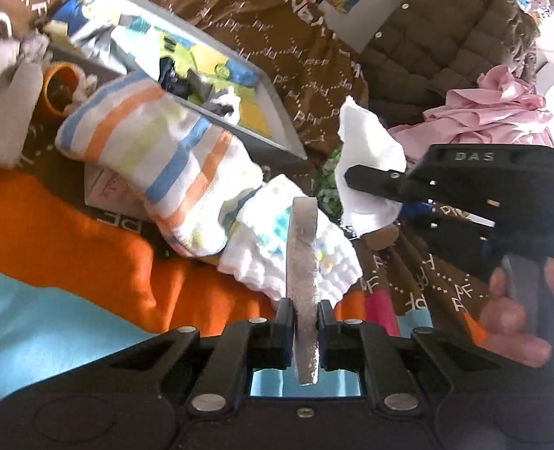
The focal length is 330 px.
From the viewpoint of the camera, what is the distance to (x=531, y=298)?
117mm

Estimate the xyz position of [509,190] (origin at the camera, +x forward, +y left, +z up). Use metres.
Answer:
(0.124, -0.107, 0.017)

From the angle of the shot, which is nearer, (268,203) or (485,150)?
(485,150)

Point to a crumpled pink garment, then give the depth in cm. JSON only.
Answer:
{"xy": [491, 111], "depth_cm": 58.1}

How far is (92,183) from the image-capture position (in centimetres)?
18.1

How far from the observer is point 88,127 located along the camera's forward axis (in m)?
0.158

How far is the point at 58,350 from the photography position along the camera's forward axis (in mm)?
112

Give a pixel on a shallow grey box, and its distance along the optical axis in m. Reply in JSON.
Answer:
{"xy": [271, 122], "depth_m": 0.487}

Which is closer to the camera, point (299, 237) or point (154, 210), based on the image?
point (299, 237)

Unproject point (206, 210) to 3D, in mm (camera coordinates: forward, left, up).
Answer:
(203, 44, 9)

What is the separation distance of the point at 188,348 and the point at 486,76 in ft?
2.742

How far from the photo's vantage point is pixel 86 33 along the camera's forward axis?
0.767 feet

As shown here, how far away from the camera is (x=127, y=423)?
5.0cm

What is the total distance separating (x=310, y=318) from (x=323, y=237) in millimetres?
153

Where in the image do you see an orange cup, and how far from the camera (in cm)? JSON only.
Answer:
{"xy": [58, 88], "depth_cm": 18.0}

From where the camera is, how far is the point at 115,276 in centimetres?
16.4

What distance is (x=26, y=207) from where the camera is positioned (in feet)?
0.470

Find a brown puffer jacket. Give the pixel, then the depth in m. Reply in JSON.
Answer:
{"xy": [447, 40], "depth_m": 0.719}

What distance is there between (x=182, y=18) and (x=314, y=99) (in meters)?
0.300

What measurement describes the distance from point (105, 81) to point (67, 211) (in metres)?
0.150

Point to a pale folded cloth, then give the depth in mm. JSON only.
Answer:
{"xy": [302, 251], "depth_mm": 135}

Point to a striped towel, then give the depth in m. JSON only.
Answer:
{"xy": [162, 154], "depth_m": 0.174}

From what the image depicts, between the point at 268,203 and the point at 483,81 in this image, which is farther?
the point at 483,81
